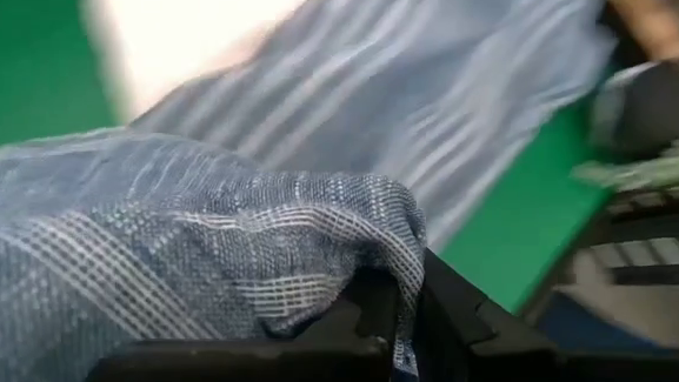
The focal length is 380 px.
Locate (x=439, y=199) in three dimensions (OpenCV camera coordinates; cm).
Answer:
(8.3, 0.7, 31.2)

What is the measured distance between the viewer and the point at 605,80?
16.14 inches

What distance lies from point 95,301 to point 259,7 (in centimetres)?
24.0

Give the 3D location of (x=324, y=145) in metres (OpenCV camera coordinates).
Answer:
(-0.011, -0.033, 0.281)

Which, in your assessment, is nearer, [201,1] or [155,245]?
[155,245]

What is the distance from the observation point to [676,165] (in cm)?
34.3

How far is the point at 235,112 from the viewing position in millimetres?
260

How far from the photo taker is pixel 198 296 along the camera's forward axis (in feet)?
0.305

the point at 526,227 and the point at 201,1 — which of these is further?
the point at 526,227

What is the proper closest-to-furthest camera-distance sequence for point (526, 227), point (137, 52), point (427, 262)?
1. point (427, 262)
2. point (137, 52)
3. point (526, 227)

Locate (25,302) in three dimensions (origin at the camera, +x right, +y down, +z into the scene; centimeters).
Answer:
(-6.8, 2.4, 8.4)

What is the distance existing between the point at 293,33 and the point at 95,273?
23.6 cm

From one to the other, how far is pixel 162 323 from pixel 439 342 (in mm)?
65

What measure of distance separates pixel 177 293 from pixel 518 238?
12.81 inches

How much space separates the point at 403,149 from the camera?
306 millimetres

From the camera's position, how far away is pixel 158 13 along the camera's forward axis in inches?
9.97

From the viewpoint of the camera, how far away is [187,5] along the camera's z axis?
10.11 inches

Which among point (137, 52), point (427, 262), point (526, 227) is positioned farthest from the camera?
point (526, 227)

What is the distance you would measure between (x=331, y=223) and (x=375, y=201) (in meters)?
0.012

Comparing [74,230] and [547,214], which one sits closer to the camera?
[74,230]

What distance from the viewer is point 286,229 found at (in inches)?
3.72

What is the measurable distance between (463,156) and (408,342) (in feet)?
0.846

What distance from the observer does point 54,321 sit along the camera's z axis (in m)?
0.085
